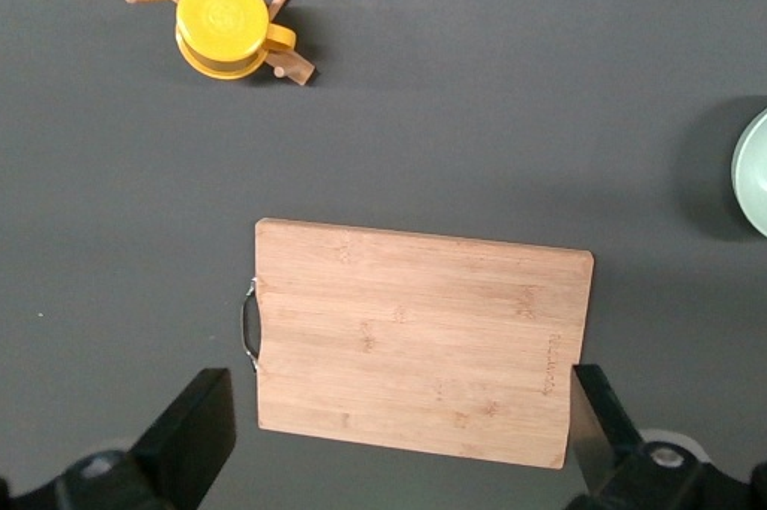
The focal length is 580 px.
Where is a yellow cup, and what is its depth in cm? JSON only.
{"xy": [224, 30], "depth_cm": 43.6}
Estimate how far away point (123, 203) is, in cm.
59.4
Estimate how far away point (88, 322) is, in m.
0.632
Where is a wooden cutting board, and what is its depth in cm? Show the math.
Pixel: (411, 342)
Edge pixels: (261, 325), (577, 360)
Apparent span = sqrt((577 - 261)**2 + (360 - 325)**2) = 318 px
True span ~ 32.2 cm
Depth = focal length * true span / apparent span = 580 * 32.2 / 318 = 58.7 cm
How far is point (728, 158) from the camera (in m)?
0.520
